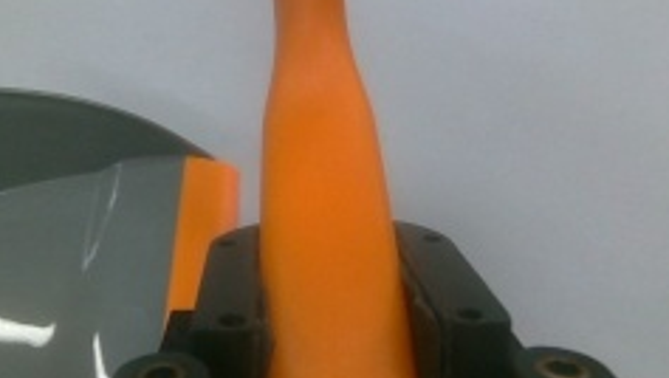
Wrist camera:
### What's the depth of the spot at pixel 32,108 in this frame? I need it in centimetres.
Roughly 17.7 centimetres from the viewpoint.

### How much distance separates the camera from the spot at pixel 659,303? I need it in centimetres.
That's 17.9 centimetres.

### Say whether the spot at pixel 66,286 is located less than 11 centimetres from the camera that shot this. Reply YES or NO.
NO.

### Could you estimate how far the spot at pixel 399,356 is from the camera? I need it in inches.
Looks like 3.3 inches.

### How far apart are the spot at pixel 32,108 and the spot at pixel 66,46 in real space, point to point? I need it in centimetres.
Around 5.5 centimetres.

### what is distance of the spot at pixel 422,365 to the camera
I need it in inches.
Somewhere near 3.3 inches.

